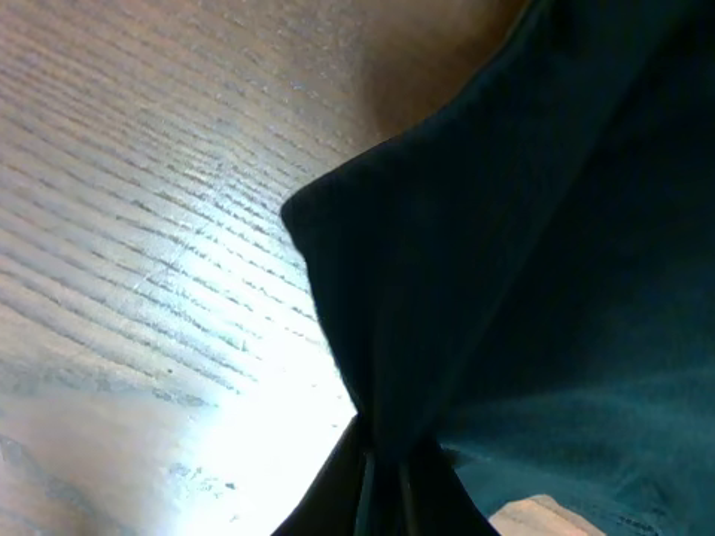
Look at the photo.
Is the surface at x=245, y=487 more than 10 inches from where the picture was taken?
Nope

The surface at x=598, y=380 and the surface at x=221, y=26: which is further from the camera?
The surface at x=598, y=380 sits farther back.

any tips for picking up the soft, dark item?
pinch a fold and lift gently

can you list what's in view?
dark cloth, wood-grain surface, dark gripper tips

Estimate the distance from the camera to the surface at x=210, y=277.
I'd say 6.0 inches.

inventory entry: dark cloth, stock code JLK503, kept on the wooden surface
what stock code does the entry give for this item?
the stock code is JLK503.

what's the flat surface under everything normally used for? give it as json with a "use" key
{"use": "setting things down on or working on"}

